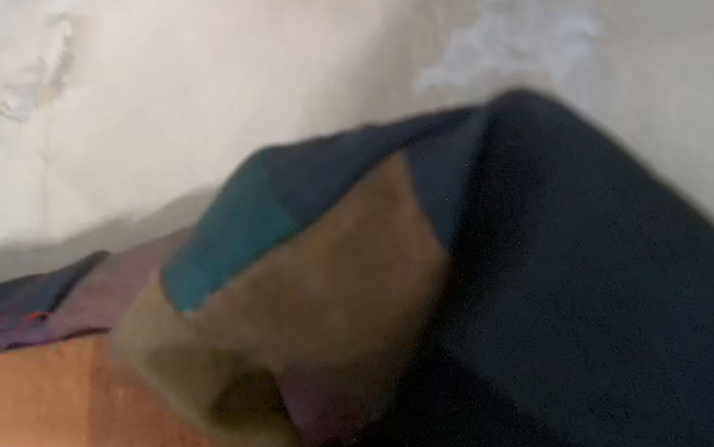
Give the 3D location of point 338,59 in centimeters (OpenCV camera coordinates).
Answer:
(-0.4, -3.3, 11.1)

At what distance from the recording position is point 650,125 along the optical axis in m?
0.088

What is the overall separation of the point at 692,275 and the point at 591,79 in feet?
0.103

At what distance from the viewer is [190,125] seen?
0.428 ft

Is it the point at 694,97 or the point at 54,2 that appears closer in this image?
the point at 694,97

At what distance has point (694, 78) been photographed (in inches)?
3.34

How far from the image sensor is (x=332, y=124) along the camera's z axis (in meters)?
0.112

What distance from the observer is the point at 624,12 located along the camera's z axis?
3.47 inches

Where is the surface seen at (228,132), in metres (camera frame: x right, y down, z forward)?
(-0.032, -0.021, 0.125)

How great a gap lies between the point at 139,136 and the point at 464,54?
90 mm

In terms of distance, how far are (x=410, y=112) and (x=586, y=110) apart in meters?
0.031

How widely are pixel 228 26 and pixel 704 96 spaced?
3.83 inches

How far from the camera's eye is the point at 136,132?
13.9cm

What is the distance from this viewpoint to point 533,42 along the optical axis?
0.309 ft

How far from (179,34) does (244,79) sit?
2.6 centimetres

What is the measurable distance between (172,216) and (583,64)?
99mm

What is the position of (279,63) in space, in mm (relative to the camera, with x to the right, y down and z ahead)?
(-18, -35, 118)

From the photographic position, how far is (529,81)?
0.311 ft

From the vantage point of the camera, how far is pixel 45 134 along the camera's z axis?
0.159m
